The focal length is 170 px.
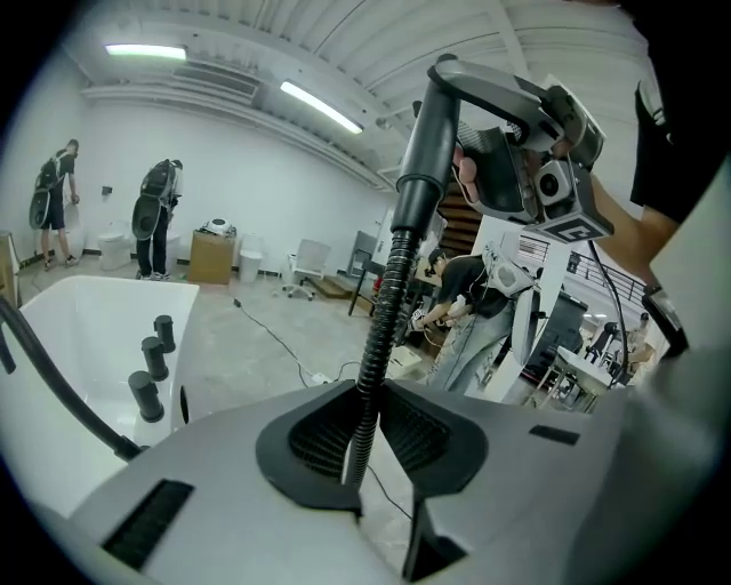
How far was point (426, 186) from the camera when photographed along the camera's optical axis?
8.8 centimetres

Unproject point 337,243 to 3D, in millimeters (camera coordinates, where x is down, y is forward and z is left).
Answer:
(-1156, 3760, 605)

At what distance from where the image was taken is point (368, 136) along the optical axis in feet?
7.57

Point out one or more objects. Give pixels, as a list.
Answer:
- hose (376, 342)

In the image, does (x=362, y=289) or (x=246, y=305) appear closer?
(x=246, y=305)

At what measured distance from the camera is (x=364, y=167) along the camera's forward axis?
3.20 meters

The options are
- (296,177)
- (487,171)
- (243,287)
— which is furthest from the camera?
(296,177)

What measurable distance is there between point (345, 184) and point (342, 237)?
1.15 meters

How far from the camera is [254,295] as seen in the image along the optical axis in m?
2.11

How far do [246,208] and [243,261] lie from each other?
94.0cm

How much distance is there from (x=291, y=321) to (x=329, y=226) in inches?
94.58

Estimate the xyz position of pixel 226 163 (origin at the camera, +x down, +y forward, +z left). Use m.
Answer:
(-2.067, 1.886, 2.160)

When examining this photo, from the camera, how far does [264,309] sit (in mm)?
1865

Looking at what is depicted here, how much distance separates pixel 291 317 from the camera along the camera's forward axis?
1.94m

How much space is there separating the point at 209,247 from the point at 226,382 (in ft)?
6.07

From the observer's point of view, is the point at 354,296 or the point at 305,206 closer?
the point at 354,296

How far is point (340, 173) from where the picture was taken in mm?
3136

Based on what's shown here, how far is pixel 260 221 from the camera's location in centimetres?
263.0
